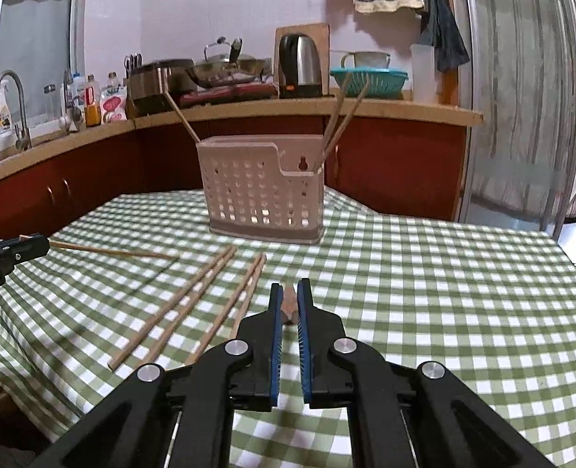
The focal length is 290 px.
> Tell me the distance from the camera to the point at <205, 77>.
From the viewpoint of this photo, the point at <205, 77> is 919mm away.
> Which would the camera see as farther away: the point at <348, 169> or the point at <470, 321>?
Seen from the camera, of the point at <348, 169> and the point at <470, 321> the further one is the point at <348, 169>.
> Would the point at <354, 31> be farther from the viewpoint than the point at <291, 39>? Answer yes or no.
yes
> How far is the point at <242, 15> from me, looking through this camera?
The range from the camera to the point at <242, 15> is 1075mm.
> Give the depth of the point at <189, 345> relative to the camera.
The distance between the lens and the point at <189, 345> is 246mm.
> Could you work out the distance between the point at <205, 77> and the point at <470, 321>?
The straight-line distance between the point at <205, 77> and the point at <470, 321> is 1080mm.
